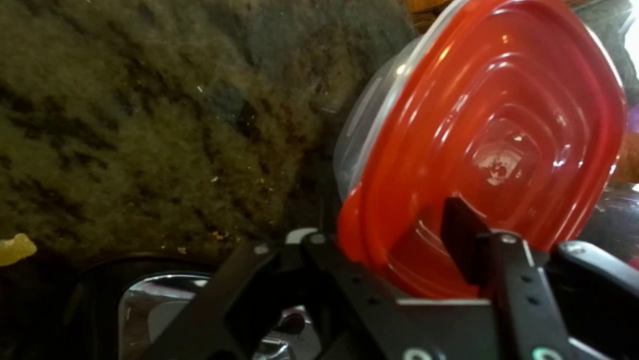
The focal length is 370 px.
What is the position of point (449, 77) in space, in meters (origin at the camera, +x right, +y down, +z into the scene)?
(0.051, -0.042, 0.146)

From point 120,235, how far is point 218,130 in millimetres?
79

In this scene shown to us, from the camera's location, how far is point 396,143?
0.142m

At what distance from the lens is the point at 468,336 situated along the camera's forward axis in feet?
0.276

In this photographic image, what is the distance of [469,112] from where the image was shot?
0.160 metres

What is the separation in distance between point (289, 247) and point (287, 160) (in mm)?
109

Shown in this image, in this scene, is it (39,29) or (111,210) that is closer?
(39,29)

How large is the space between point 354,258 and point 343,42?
13.8 cm

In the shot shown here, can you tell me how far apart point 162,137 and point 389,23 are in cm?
15.5

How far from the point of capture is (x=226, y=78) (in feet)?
0.662

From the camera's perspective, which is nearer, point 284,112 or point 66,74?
point 66,74

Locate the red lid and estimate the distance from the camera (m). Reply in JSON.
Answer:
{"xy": [488, 140], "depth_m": 0.170}

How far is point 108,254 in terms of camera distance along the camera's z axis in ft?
0.655

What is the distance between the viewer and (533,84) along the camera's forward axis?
16.6 cm

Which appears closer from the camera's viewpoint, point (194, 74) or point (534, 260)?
point (534, 260)

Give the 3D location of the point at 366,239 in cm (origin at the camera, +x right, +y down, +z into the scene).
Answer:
(1.8, 2.3, 14.9)

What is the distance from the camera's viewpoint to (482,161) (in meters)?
0.173

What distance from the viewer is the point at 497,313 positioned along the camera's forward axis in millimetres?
91
